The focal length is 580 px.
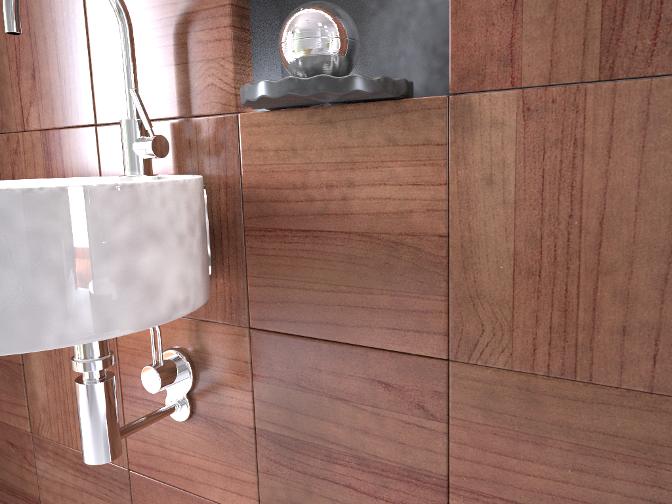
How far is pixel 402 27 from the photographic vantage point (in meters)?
0.80

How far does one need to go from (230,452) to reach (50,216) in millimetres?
525

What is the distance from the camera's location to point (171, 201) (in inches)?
26.8

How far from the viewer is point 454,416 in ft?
2.37

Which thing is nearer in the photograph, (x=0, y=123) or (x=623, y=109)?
(x=623, y=109)

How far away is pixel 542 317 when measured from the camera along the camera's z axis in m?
0.65

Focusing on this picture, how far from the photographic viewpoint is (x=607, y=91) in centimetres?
58

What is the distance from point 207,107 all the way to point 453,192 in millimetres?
400

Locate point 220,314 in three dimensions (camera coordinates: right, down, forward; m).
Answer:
(-0.18, 0.10, 0.91)

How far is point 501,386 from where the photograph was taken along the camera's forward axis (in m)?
0.68

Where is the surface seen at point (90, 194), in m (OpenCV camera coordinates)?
(-0.25, -0.06, 0.60)

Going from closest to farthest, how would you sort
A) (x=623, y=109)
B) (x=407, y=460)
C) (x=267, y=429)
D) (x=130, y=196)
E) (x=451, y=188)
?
(x=623, y=109) → (x=130, y=196) → (x=451, y=188) → (x=407, y=460) → (x=267, y=429)

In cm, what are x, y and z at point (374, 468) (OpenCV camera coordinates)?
(5, 30, 80)

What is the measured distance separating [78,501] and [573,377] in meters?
1.04

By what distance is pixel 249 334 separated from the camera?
2.90 feet

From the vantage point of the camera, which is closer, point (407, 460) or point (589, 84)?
point (589, 84)

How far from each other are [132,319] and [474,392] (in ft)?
1.34

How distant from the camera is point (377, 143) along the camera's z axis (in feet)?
2.37

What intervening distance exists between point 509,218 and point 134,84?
1.88 ft

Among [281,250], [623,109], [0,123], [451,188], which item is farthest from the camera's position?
[0,123]

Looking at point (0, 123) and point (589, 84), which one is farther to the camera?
point (0, 123)

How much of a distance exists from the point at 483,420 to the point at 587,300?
0.64 feet

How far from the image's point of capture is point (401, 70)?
2.67 feet
